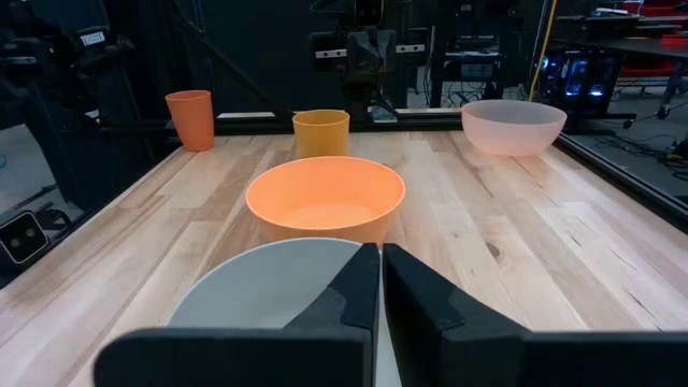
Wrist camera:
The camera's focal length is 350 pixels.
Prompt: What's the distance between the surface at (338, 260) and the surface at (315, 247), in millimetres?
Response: 21 mm

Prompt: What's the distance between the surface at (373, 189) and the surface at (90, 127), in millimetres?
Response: 705 mm

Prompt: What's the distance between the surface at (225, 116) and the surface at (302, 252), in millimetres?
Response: 668 mm

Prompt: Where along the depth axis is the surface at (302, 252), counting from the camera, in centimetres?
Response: Estimated at 28.4 cm.

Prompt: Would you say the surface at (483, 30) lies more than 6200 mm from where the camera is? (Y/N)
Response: N.

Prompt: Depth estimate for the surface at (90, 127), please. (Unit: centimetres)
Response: Approximately 76.6 cm.

